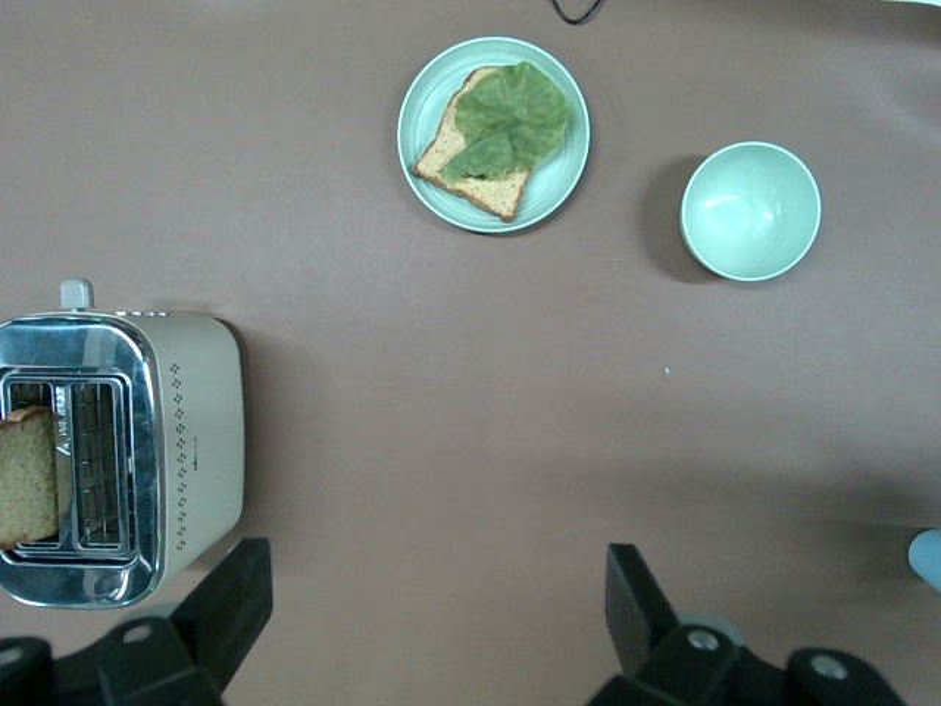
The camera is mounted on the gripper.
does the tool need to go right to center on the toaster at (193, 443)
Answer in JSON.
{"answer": false}
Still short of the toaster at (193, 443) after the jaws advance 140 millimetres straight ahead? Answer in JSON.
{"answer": true}
